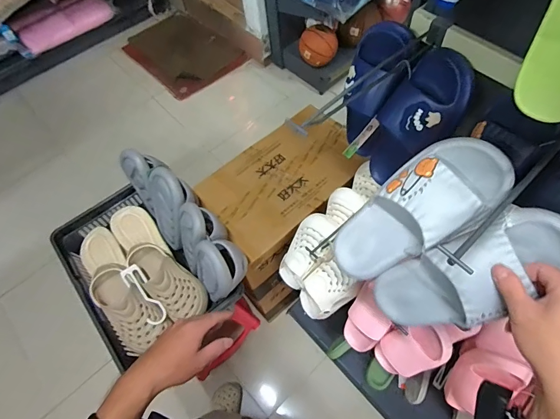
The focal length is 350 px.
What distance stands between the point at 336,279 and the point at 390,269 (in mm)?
331

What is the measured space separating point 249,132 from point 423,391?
5.322 ft

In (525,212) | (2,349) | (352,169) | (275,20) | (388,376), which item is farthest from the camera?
(275,20)

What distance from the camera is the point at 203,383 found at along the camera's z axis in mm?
1458

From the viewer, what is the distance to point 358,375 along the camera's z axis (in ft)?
4.15

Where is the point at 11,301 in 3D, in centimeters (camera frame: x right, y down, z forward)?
(-128.2, 44.1, 174.3)

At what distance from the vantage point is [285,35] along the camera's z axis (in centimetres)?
225.6

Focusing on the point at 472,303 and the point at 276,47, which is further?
the point at 276,47

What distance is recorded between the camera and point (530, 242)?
1.329 feet

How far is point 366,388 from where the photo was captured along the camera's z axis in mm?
1282

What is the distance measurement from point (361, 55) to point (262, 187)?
0.52 m

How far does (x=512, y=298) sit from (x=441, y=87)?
373mm

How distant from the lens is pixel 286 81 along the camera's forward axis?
248.5cm

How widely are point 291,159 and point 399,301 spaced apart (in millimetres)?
663

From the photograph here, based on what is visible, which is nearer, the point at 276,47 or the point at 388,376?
the point at 388,376

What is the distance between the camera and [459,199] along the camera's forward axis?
437mm

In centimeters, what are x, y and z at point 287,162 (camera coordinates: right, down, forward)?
(2.5, -14.6, 110.5)

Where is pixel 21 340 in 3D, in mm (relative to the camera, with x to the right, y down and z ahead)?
(-1198, 609, 1691)

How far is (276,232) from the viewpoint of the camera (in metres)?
0.98

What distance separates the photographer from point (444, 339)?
68.6cm

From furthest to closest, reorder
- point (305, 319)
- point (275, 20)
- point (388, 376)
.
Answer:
point (275, 20) > point (305, 319) > point (388, 376)

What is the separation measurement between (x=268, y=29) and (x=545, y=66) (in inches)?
85.67

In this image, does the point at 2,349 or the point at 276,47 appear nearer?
the point at 2,349
